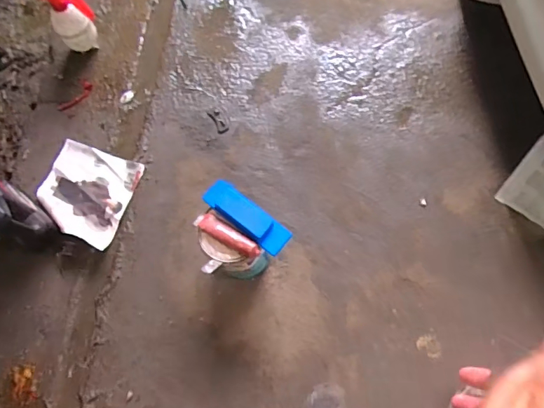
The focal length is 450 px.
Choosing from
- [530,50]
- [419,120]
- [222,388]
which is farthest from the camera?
[419,120]

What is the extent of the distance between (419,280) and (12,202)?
108.3 centimetres

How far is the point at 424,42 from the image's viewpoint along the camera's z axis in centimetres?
139.9

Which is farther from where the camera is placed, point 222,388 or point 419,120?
point 419,120

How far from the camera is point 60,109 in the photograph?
1.351 metres

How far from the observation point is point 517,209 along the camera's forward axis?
4.102 ft

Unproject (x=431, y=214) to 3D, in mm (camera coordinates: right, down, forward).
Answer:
(448, 28, 1282)

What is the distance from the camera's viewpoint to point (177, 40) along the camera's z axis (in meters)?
1.405

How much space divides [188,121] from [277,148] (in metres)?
0.278

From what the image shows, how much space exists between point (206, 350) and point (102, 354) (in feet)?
0.906

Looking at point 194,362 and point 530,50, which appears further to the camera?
point 194,362

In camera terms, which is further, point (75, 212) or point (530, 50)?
point (75, 212)

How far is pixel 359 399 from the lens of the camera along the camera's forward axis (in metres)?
1.153

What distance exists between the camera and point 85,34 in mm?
1276

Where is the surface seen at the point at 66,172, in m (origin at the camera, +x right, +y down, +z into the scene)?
(-0.596, -0.090, 1.307)

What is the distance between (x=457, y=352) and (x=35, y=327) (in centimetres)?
113.2

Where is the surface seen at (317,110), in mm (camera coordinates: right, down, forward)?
(136, -282, 1368)

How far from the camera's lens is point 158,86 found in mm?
1383

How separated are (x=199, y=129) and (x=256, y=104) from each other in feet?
0.616

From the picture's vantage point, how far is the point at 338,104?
1369 millimetres

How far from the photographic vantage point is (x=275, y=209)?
4.219 ft

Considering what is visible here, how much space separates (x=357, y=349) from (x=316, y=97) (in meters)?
0.735

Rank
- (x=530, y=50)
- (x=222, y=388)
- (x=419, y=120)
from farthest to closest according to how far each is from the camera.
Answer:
1. (x=419, y=120)
2. (x=222, y=388)
3. (x=530, y=50)
